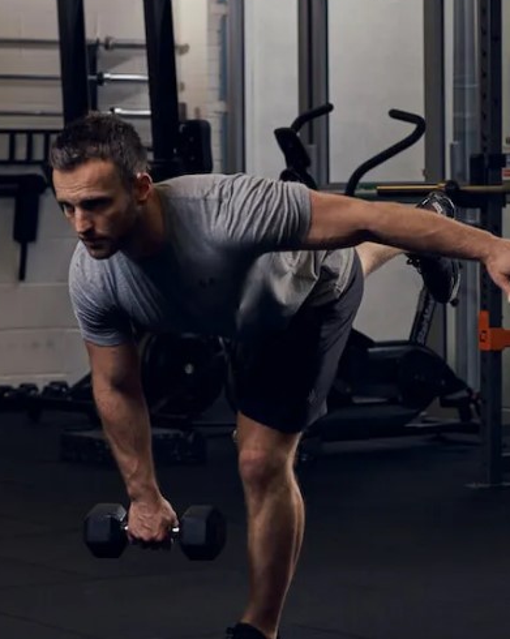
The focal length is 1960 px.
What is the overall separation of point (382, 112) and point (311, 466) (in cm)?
227

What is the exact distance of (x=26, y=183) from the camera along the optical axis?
9072 mm

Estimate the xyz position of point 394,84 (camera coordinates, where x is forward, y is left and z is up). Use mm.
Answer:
(8622, -618, 1042)

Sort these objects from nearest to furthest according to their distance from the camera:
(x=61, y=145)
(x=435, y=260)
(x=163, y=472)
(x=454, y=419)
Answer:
(x=61, y=145), (x=435, y=260), (x=163, y=472), (x=454, y=419)

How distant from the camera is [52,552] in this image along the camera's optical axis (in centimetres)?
531

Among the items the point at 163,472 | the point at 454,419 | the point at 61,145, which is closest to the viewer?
the point at 61,145

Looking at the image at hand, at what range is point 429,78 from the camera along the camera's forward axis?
27.1ft

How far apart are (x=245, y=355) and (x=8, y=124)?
5.59m

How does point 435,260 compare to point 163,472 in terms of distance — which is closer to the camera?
point 435,260

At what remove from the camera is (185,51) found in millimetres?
9604

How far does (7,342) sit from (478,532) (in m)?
4.13

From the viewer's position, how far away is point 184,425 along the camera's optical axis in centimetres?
729

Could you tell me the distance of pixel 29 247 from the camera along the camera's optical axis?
9.28 meters

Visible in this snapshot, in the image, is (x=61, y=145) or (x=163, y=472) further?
(x=163, y=472)

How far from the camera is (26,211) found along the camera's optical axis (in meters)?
9.12

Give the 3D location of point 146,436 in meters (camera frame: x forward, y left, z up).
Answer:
(3.62, 0.20, -0.21)

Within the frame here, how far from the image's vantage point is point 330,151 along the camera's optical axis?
8.97m

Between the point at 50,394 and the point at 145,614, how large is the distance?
3.99 metres

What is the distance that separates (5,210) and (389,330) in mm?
1902

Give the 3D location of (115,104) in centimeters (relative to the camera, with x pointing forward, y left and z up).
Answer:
(951, 68, 104)

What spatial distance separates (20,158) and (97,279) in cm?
569

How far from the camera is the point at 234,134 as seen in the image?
9487mm
